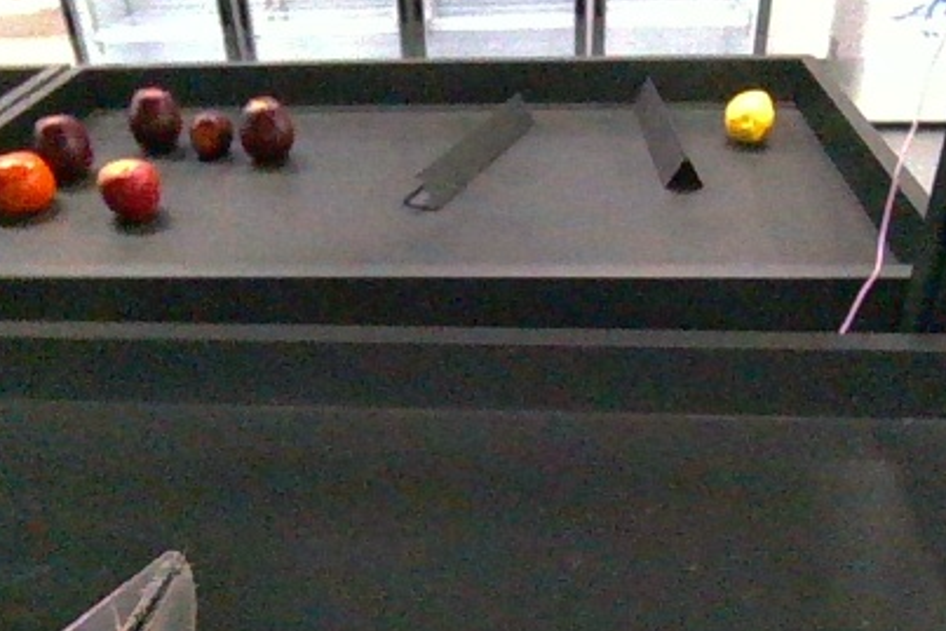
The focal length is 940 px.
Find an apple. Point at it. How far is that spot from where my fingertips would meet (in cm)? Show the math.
Where the fingertips would meet: at (573, 594), depth ≈ 10.0 cm
Apple: at (127, 184), depth ≈ 114.4 cm
Ahead = object depth − fingertip depth = 114.4 − 10.0 = 104.4 cm
Right of the fingertips ≈ -46.6 cm
Down from the fingertips ≈ -26.9 cm
Distance = √(ahead² + right² + down²) = √(104.4² + (-46.6)² + (-26.9)²) = 117.5 cm
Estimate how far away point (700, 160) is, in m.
1.312
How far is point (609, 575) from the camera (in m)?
0.662
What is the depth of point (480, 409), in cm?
83.4
